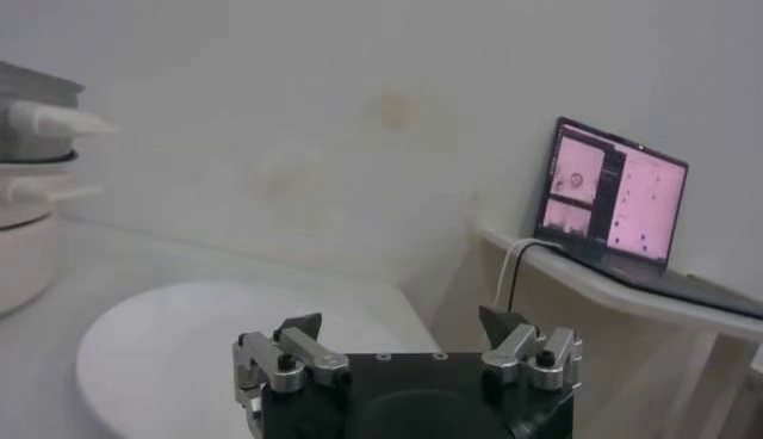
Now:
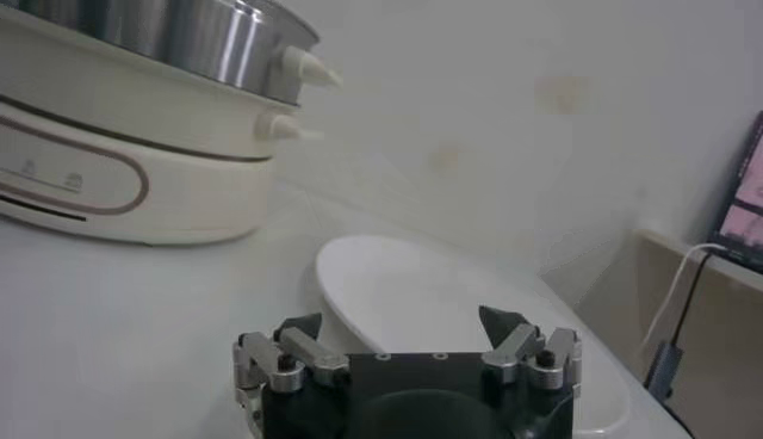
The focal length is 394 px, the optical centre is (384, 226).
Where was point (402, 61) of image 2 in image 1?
[225, 93]
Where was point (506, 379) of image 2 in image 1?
on the gripper
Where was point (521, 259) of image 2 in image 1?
[378, 273]
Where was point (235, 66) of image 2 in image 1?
out of view
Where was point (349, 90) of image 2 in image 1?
[172, 125]
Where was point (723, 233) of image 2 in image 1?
[545, 224]
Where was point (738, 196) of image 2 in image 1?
[552, 191]
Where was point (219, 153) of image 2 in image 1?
out of view
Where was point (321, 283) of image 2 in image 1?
[76, 360]
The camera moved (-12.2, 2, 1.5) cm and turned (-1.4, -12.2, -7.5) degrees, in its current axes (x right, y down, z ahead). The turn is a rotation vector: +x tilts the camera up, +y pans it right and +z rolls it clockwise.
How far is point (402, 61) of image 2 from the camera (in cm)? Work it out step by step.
Same point in image 1: (225, 93)
Lens distortion: small
Corrected for the turn = (225, 93) rotated by (1.4, 12.2, 7.5) degrees = (333, 76)
Shift in x = 333 − 402 = -69 px
Pixels from centre = 333 − 384 = -51 px
Depth = (focal length × move right − pixels from centre × move ahead) ÷ shift = (394 × (-12.2) − (-51) × 1.5) ÷ (-69) = (-4806.8 − (-76.5)) ÷ (-69) = -4730.3 ÷ (-69) = 68.6 cm
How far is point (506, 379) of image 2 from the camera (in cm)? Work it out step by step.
Same point in image 1: it moves with the camera, so can't triangulate
Estimated depth ≈ 14.7 cm
